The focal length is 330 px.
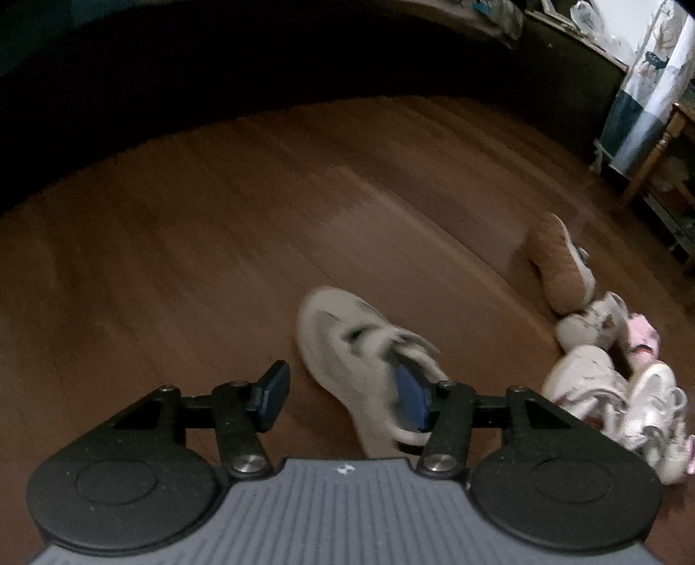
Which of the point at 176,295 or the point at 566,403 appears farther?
the point at 176,295

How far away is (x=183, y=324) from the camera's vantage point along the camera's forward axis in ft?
0.822

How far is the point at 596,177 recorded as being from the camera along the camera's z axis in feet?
2.987

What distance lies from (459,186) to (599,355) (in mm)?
351

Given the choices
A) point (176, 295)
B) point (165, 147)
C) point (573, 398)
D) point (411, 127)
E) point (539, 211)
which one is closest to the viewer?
point (573, 398)

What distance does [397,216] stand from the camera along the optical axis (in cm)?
40.1

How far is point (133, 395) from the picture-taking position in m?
0.203

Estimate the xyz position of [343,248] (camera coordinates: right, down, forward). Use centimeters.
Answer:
(-0.1, -4.7, 34.4)

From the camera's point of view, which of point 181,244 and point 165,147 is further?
point 165,147

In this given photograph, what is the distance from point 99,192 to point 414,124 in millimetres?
618

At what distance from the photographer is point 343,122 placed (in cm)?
56.2

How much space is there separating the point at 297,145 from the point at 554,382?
18.29 inches

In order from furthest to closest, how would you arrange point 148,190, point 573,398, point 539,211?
point 539,211 → point 148,190 → point 573,398

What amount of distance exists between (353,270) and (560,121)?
4.170 ft

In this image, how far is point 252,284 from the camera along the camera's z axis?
0.291 meters

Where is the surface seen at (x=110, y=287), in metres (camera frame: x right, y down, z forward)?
(-0.221, -0.006, 0.252)

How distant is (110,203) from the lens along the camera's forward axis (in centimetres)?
31.5

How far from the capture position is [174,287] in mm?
270

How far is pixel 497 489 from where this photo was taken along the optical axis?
49 millimetres

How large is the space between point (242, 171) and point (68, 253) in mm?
244

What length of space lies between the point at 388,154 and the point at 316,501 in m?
0.537

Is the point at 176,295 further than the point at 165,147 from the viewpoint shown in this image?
No

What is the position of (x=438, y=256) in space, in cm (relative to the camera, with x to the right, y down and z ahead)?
(11.0, -4.3, 37.1)
